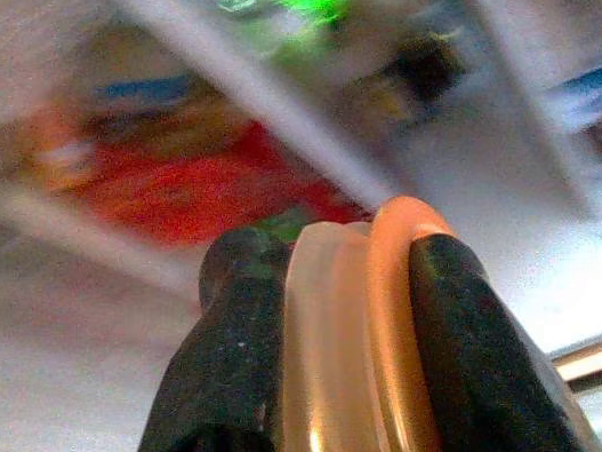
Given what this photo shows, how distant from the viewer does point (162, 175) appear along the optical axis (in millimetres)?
412

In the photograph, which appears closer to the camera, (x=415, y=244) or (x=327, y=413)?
(x=327, y=413)

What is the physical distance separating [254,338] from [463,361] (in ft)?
0.094

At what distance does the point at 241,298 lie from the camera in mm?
73

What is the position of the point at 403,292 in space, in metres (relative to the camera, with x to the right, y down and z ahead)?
(0.019, 0.012, 0.083)

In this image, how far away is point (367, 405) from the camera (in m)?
0.069

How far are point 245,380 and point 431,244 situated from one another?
0.153 feet

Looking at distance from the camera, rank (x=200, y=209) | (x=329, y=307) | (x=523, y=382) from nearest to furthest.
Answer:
(x=523, y=382), (x=329, y=307), (x=200, y=209)

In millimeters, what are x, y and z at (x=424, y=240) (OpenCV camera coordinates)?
(24, 3, 91)

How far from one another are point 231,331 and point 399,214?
52mm

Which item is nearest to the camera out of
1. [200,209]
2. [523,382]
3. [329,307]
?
[523,382]

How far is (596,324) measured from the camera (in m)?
0.474

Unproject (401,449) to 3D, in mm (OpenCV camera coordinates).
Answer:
(14, 31, 62)

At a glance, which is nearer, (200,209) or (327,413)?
(327,413)

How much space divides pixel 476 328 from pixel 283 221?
391 millimetres

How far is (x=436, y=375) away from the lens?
0.067m

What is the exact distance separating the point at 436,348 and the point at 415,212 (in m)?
0.048

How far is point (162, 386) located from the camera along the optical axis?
64mm

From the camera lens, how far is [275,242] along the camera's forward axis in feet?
0.321

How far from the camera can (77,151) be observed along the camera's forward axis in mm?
375

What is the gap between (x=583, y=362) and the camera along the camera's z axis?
1.558ft

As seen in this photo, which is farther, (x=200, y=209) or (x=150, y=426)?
(x=200, y=209)
